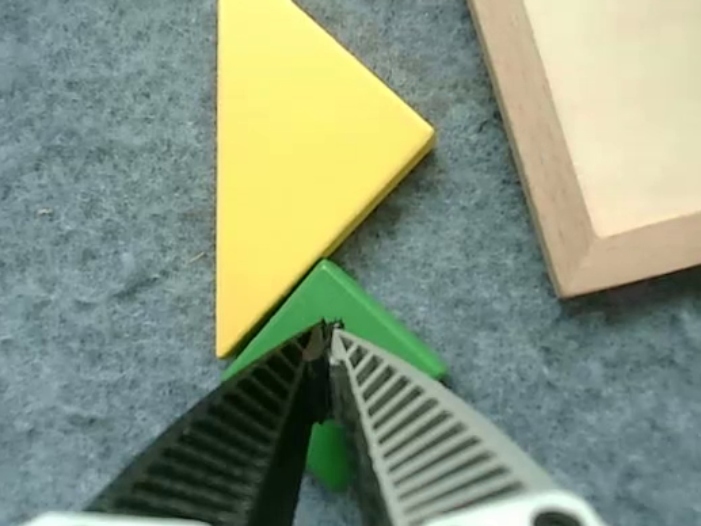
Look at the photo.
Input: Which of the spot at 212,206 and the spot at 697,125 is at the front, depth-wise?
Output: The spot at 697,125.
Input: When you look at this photo, can you tell me which of the two, the spot at 692,11 or the spot at 152,220, is positioned farther away from the camera that took it?
Output: The spot at 152,220.
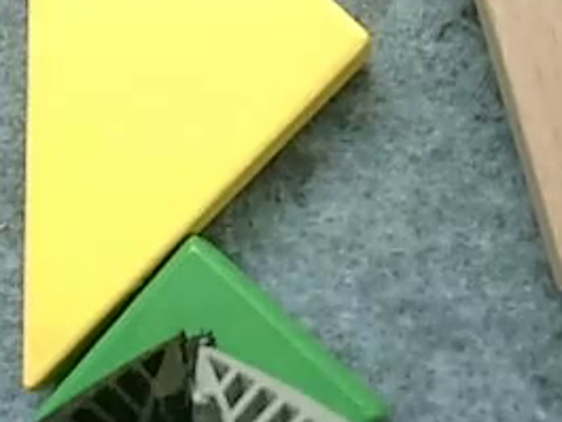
Input: Which of the spot at 7,289 and the spot at 270,414 is at the front, depth-wise?
Output: The spot at 270,414.
